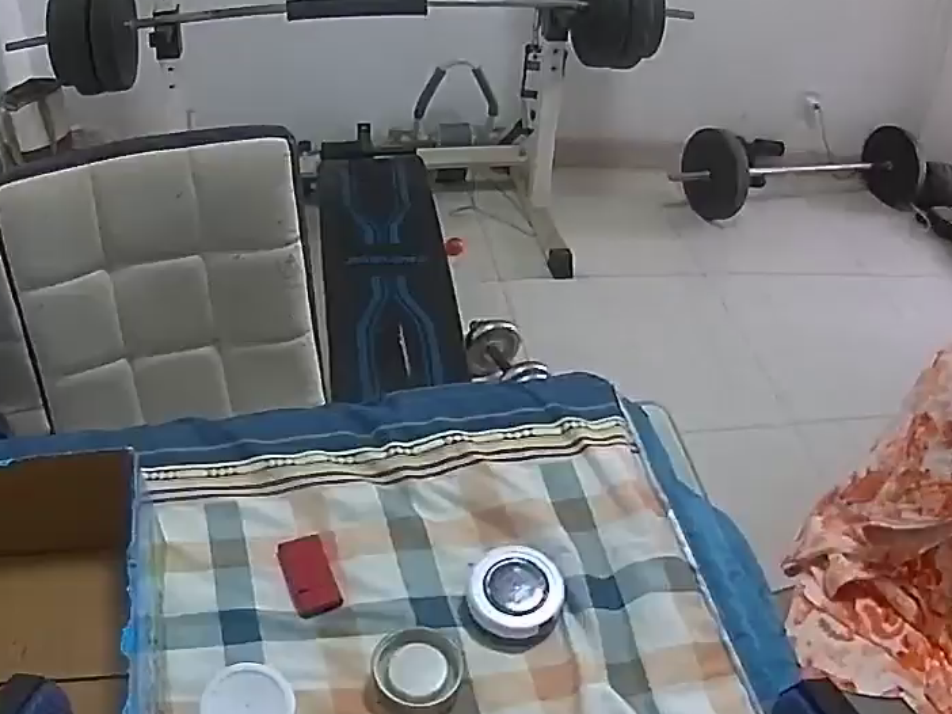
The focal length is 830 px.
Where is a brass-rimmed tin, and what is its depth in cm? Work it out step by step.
Position in the image: (419, 672)
Opposite edges: (370, 675), (463, 675)
Span in pixels = 463 − 370 = 93 px
True span ≈ 6.7 cm
Distance = focal length × true span / span in pixels = 830 × 6.7 / 93 = 59.8 cm
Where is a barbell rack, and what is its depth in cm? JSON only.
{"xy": [357, 6], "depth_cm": 195.3}
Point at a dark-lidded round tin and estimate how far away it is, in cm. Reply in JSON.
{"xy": [517, 595], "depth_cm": 63.7}
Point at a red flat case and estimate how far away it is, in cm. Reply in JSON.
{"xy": [311, 574], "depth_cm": 66.3}
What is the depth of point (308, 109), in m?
2.372
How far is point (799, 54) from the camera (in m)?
2.447
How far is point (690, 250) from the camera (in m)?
2.396
